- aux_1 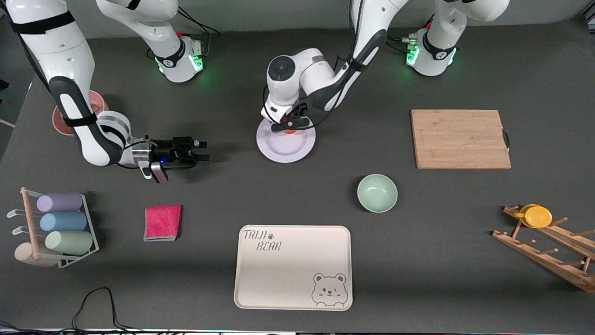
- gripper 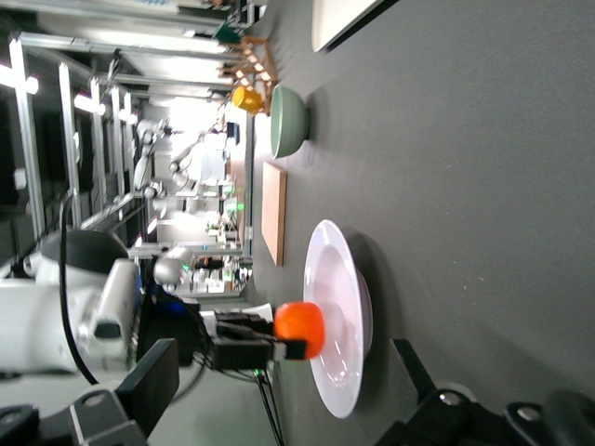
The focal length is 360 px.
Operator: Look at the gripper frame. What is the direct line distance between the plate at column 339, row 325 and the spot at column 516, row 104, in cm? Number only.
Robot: 32.3
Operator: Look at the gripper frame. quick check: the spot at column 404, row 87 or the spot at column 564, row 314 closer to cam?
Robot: spot at column 564, row 314
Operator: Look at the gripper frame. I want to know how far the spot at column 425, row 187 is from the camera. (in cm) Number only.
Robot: 28.4
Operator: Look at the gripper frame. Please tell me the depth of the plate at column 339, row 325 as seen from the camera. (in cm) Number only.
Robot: 44.6
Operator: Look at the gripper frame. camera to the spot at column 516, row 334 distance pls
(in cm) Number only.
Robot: 19.6
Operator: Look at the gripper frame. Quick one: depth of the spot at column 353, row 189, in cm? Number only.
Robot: 43.8
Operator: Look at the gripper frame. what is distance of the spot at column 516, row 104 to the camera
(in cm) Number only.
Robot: 19.6
